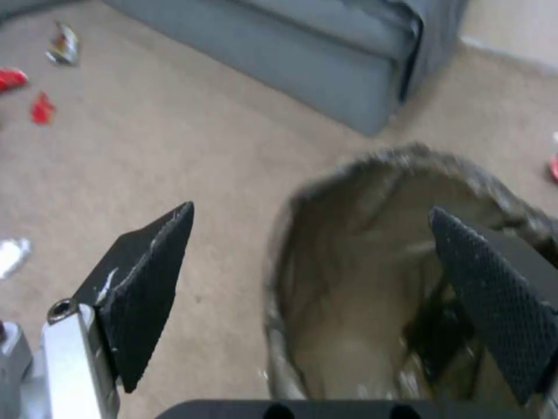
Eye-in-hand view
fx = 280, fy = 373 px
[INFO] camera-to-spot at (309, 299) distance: 34.6 cm
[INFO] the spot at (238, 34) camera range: 87.5 cm
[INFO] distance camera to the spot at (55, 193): 62.1 cm
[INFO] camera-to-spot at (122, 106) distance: 82.7 cm
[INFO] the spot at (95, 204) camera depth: 60.7 cm
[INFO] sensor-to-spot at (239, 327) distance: 46.7 cm
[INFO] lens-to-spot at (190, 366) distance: 42.8 cm
